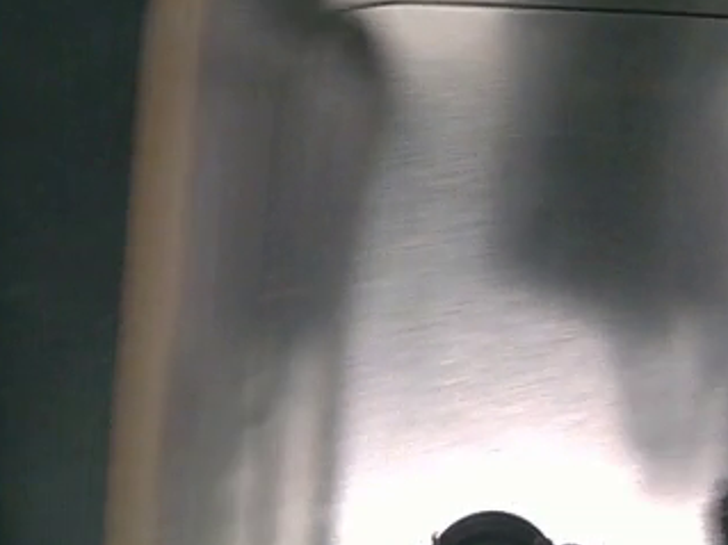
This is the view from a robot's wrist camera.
**Question:** depth from camera for pixel (x=585, y=213)
Roughly is fine.
**Answer:** around 16 cm

**Question:** So how far away from us is pixel (x=277, y=475) in this picture? Roughly is fine.
**Answer:** around 18 cm

**Question:** For pixel (x=199, y=459) and pixel (x=379, y=62), which is farther from the camera?
**Answer:** pixel (x=379, y=62)

**Question:** Length of the straight line joining pixel (x=514, y=283) and pixel (x=580, y=486)? Roughly is fine.
**Answer:** around 4 cm

**Question:** So is pixel (x=514, y=283) further from the camera than 10 cm, would you say? Answer yes or no.
**Answer:** yes

**Question:** Where along the depth axis is pixel (x=580, y=486), counting from the camera? Roughly is fine.
**Answer:** around 17 cm

